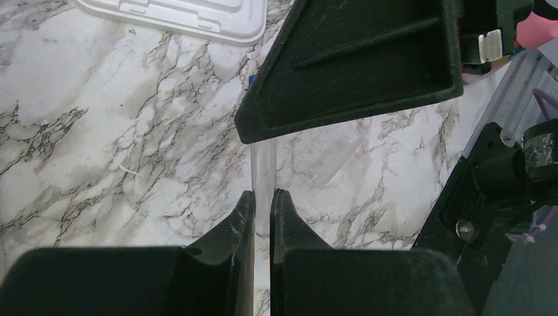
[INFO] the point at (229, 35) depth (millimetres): 339
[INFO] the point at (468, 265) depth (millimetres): 367
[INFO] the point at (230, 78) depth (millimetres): 338
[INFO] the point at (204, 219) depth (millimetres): 291
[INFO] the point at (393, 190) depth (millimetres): 366
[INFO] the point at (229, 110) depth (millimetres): 328
